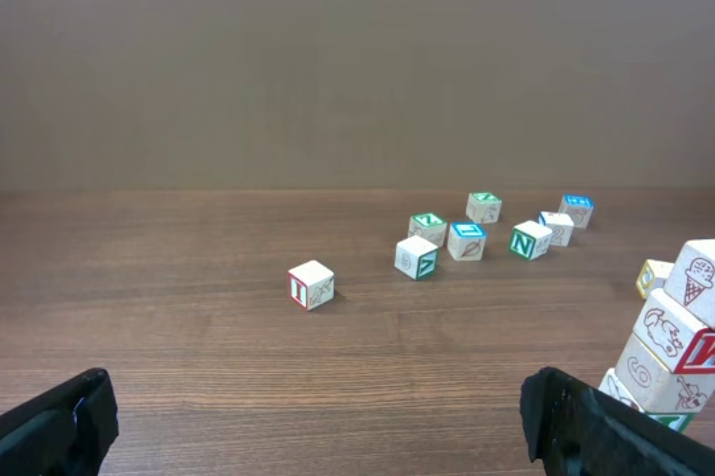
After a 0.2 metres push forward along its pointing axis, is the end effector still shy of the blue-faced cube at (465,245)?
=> yep
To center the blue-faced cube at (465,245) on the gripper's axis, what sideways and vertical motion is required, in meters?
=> right: 0.145; down: 0.133
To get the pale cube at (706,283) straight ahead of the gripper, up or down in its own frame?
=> down
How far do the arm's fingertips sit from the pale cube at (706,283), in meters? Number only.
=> 0.206
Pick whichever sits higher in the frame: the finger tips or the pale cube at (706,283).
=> the pale cube at (706,283)
